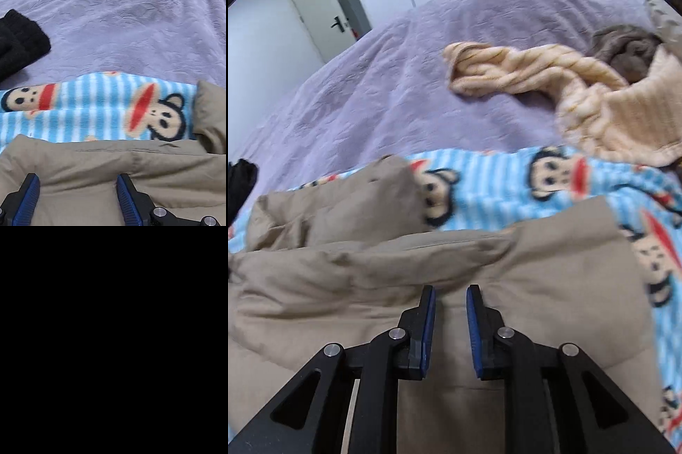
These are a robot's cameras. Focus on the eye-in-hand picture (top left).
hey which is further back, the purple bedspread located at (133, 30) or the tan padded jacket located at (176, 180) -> The purple bedspread
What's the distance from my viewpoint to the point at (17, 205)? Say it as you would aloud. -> Sixty-five millimetres
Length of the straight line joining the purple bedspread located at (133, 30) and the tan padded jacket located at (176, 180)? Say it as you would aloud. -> Two hundred eighty-six millimetres
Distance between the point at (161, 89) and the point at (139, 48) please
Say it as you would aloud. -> One hundred five millimetres
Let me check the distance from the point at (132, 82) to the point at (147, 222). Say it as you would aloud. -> One hundred sixty-three millimetres
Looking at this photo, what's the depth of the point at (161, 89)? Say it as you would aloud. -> Two hundred six millimetres
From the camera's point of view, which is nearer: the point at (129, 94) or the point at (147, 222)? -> The point at (147, 222)
